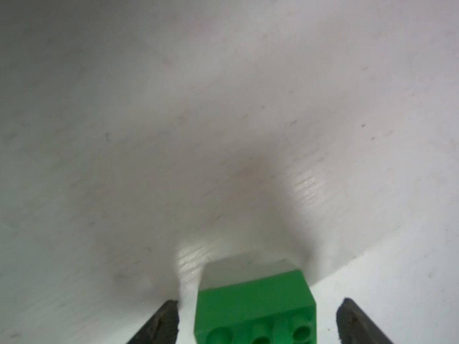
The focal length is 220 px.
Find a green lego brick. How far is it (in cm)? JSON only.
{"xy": [256, 320], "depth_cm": 8.3}
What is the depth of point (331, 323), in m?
0.121
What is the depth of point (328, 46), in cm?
7.4
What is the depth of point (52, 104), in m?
0.068
